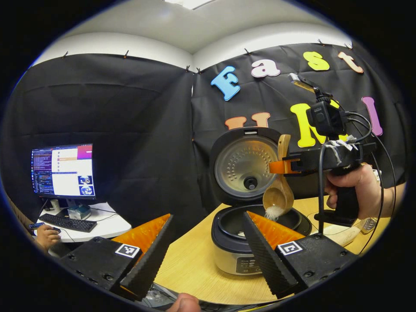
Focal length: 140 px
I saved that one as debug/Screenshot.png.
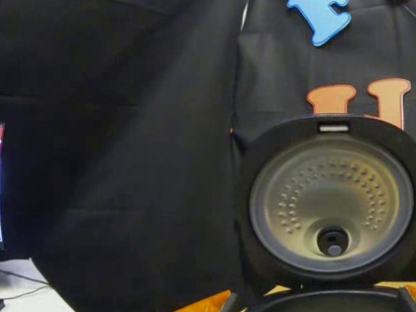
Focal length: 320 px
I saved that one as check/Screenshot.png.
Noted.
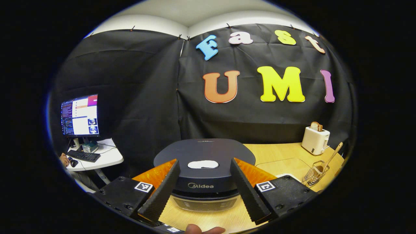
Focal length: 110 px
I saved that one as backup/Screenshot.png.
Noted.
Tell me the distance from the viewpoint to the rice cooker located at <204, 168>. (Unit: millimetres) 151
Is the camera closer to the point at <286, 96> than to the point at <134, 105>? yes
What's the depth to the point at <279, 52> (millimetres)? 462
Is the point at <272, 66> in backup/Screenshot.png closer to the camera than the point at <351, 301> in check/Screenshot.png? no
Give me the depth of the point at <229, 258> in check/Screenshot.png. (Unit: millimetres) 1008
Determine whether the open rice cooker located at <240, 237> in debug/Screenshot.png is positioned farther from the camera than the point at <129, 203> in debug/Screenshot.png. no
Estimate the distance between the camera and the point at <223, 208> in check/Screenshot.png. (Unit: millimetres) 1020
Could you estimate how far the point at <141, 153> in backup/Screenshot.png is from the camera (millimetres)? 729
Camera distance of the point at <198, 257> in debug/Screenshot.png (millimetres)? 300
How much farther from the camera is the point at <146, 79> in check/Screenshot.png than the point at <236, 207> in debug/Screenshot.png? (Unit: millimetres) 560
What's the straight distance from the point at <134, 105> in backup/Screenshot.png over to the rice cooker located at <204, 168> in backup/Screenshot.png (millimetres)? 806
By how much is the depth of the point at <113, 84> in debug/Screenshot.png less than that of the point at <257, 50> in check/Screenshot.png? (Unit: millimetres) 421
